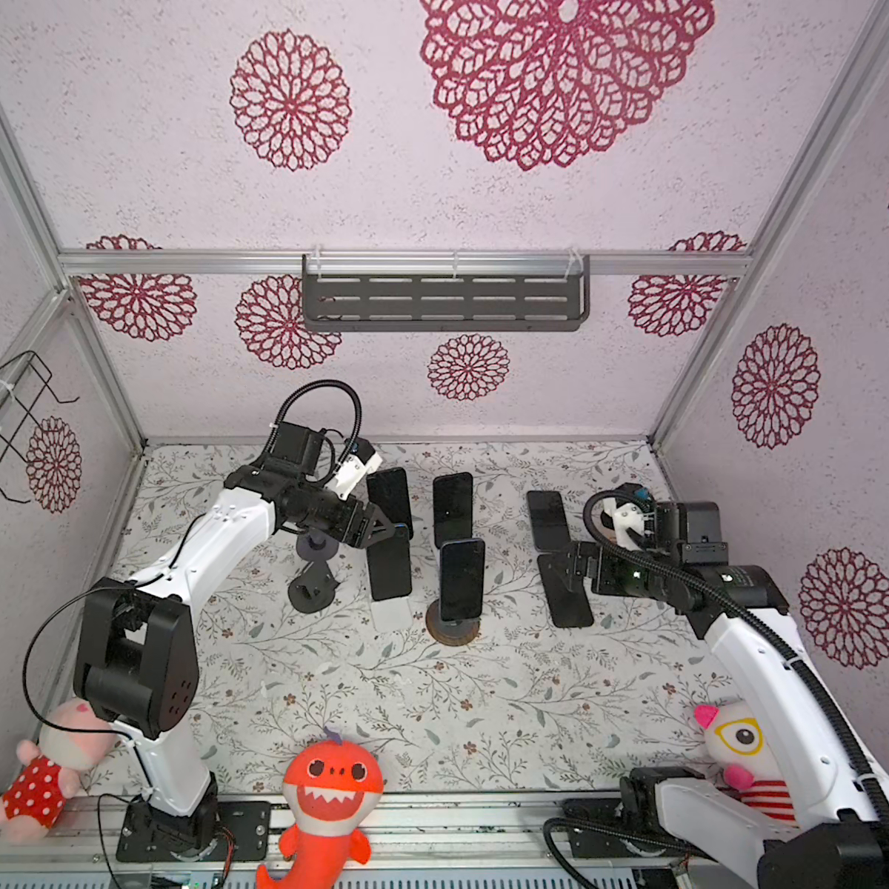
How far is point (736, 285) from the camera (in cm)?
97.3
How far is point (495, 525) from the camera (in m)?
1.10
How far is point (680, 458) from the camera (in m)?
1.24
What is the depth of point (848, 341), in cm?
79.2
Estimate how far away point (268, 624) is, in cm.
95.9
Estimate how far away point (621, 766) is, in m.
0.81
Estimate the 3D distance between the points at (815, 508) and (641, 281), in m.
0.48
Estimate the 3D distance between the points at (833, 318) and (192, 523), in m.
0.94
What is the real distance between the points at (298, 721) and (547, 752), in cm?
38.1
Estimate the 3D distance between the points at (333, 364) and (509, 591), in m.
0.57
